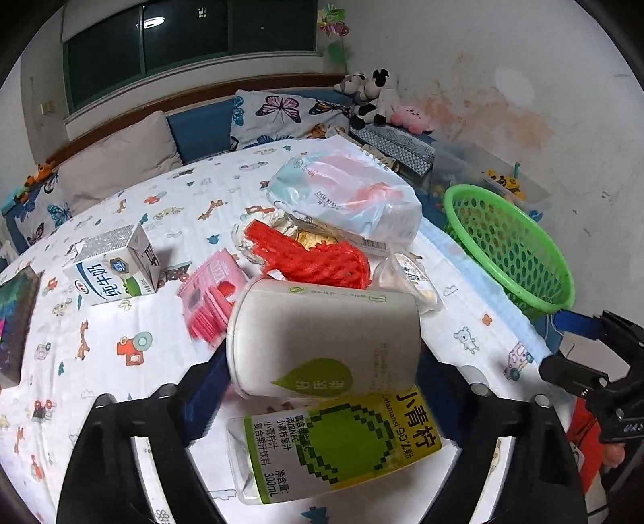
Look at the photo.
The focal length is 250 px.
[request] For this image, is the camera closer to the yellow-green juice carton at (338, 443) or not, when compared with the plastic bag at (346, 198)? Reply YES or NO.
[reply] YES
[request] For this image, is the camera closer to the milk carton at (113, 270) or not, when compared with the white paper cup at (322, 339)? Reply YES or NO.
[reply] NO
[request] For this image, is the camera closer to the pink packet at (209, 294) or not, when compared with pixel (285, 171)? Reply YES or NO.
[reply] YES
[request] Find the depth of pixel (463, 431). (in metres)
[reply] It's about 0.057 m away.
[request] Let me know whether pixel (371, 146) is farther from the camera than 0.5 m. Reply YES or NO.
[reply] YES
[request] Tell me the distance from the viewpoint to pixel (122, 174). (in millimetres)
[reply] Approximately 724 mm.
